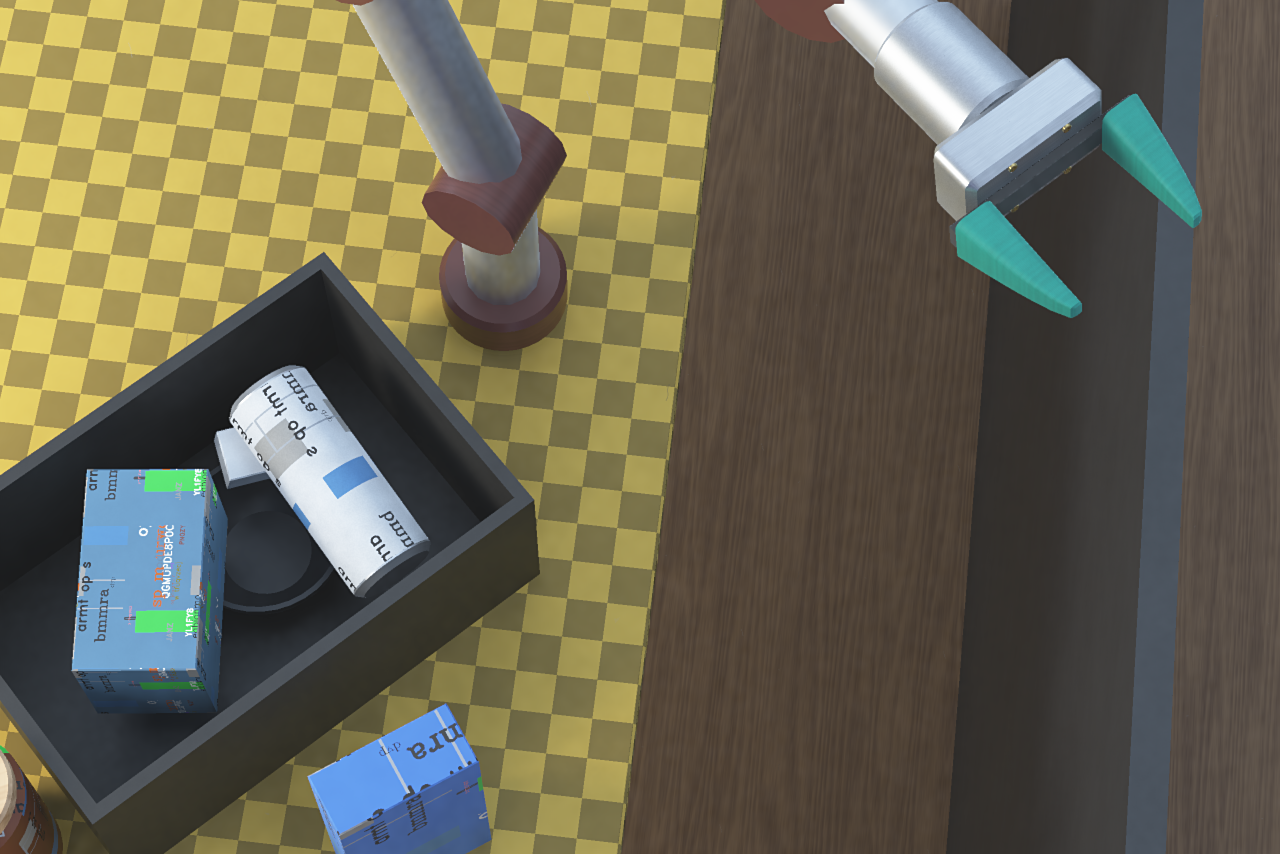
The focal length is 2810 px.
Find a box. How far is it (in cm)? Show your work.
Position in the image: (150, 591)
Edges: (143, 712), (156, 469)
Size in pixels = sqrt((156 - 143)**2 + (712 - 469)**2) = 243 px
Real size ~ 14.0 cm
Distance = focal length * real size / size in pixels = 2810 * 14.0 / 243 = 161.9 cm
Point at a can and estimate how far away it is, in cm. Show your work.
Position in the image: (329, 481)
Edges: (258, 381), (400, 579)
Size in pixels = sqrt((400 - 258)**2 + (579 - 381)**2) = 244 px
Real size ~ 13.9 cm
Distance = focal length * real size / size in pixels = 2810 * 13.9 / 244 = 160.1 cm
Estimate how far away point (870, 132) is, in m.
2.743
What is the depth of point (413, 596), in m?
1.571
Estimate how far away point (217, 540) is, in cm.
162.0
